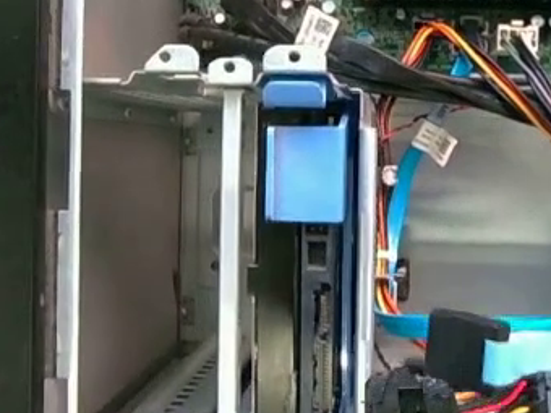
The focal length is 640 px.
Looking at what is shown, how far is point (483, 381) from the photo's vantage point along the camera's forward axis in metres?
0.124

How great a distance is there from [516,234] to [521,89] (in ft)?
0.328

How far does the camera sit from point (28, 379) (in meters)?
0.177

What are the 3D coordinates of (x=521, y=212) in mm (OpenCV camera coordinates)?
(126, 4, 318)

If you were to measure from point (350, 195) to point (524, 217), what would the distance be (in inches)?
6.69

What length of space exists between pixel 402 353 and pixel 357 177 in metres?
0.163

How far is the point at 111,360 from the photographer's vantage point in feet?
0.818

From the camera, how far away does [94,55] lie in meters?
0.229

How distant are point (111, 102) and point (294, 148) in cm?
9.8

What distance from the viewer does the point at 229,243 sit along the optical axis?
185 mm

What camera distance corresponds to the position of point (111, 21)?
24.1cm

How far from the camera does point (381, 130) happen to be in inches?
9.97

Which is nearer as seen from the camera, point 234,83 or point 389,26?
point 234,83

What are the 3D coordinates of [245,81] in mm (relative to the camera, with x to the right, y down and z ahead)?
(-8, -34, 176)

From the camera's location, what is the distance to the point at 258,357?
0.188 metres

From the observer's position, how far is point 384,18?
30.3 centimetres

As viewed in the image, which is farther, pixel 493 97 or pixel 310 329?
pixel 493 97

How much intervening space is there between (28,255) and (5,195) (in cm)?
1.6

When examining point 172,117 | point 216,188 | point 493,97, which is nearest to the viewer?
point 493,97

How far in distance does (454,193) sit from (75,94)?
0.682 feet

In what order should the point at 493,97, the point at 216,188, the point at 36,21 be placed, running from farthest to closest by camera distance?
1. the point at 216,188
2. the point at 493,97
3. the point at 36,21

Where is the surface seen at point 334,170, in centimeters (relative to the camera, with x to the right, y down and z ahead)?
(1.6, -1.0, 17.6)

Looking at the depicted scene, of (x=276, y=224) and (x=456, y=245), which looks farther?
(x=456, y=245)
